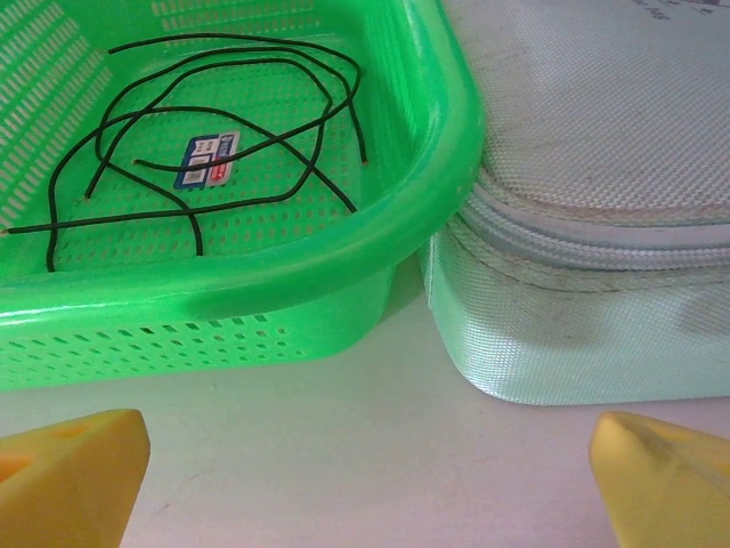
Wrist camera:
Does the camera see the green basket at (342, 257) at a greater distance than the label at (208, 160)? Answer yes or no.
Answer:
no
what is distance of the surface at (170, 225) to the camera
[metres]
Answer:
about 0.248 metres
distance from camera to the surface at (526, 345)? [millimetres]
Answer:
about 132 millimetres
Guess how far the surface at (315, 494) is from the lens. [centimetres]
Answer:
about 15.6 centimetres
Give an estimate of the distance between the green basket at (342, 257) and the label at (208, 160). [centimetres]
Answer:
about 21.9 centimetres
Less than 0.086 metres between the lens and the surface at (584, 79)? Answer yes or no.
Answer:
no
